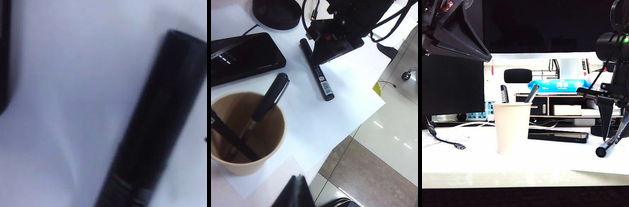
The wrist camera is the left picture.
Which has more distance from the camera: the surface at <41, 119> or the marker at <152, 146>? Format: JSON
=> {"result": "surface at <41, 119>"}
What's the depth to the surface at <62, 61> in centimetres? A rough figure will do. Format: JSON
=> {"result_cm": 11}
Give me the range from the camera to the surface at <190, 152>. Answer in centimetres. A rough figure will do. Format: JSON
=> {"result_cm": 10}
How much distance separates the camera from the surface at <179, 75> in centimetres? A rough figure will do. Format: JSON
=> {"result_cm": 9}
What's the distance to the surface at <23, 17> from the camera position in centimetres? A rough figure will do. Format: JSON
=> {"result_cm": 11}
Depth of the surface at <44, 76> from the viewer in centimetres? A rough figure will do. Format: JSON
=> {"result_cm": 11}
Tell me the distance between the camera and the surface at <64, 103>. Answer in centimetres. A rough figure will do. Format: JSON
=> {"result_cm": 11}
